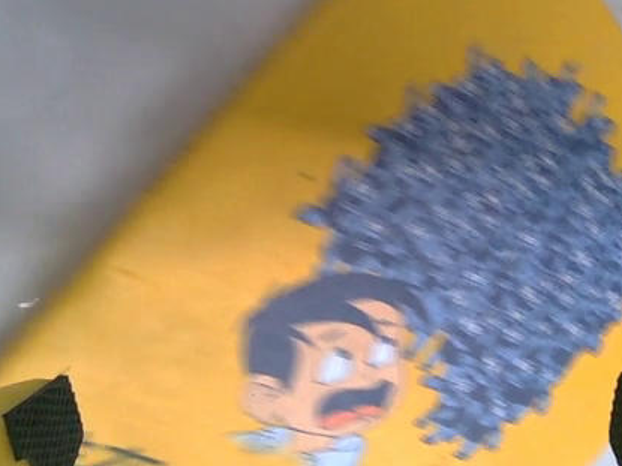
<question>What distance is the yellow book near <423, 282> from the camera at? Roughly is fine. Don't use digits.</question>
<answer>One hundred forty-two millimetres</answer>
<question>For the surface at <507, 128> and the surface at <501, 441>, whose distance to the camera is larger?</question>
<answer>The surface at <501, 441></answer>
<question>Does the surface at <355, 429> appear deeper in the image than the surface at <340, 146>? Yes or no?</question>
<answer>Yes</answer>
